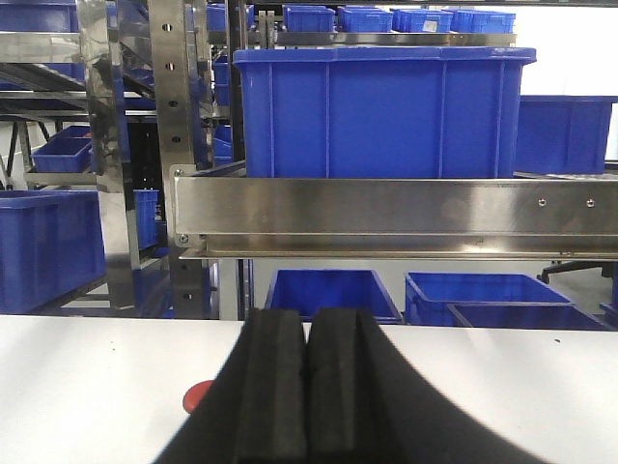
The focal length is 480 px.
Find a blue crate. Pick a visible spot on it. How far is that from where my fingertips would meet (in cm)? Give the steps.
Where the fingertips would meet: pixel (308, 334), depth ≈ 12.0 cm
Blue crate: pixel (449, 99), depth ≈ 58.2 cm
Forward = object depth − fingertip depth = 58.2 − 12.0 = 46.2 cm
Right of the fingertips ≈ 17.2 cm
Down from the fingertips ≈ -17.2 cm
Distance = √(forward² + right² + down²) = √(46.2² + 17.2² + (-17.2)²) = 52.2 cm
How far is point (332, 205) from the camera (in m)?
0.59
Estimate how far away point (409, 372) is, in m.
0.09
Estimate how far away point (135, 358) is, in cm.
56.1
